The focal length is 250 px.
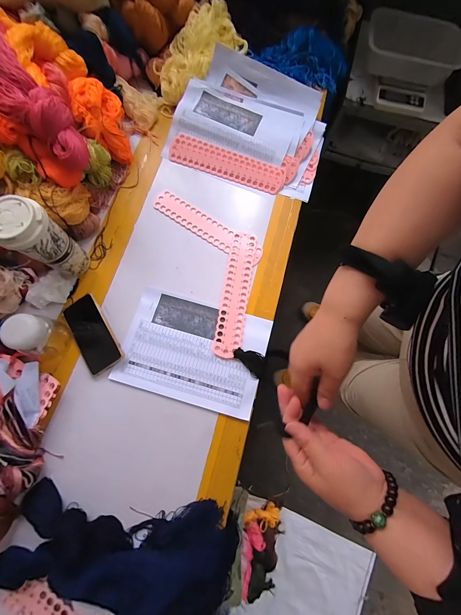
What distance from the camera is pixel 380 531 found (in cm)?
23.9

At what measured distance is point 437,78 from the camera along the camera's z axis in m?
0.78

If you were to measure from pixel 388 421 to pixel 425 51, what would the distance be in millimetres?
1246

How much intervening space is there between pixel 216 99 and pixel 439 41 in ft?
2.83

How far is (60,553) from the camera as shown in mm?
395

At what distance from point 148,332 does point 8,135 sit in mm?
452

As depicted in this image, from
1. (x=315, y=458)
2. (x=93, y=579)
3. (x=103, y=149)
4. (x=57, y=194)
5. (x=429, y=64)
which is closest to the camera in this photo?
(x=315, y=458)

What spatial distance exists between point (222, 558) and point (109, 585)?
18.4cm

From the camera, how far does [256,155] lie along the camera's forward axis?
634 mm

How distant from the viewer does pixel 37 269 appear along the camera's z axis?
561 mm

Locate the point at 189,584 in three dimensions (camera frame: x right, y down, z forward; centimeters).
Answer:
(-6.9, 46.7, 42.2)

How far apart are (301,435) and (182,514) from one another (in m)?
0.33

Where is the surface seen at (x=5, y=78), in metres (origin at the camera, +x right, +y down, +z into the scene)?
(-0.414, -0.421, 0.461)

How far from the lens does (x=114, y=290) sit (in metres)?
0.57

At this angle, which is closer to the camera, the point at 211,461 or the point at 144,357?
the point at 211,461

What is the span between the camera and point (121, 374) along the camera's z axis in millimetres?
516

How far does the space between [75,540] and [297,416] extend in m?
0.44

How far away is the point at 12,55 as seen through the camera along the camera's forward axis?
0.48 m

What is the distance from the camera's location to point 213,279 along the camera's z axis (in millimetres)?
576

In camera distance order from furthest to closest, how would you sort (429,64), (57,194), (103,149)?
1. (429,64)
2. (103,149)
3. (57,194)

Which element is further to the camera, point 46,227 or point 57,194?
point 57,194

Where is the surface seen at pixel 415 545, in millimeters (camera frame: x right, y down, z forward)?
(168, 217, 228)

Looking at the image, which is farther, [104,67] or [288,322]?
[288,322]
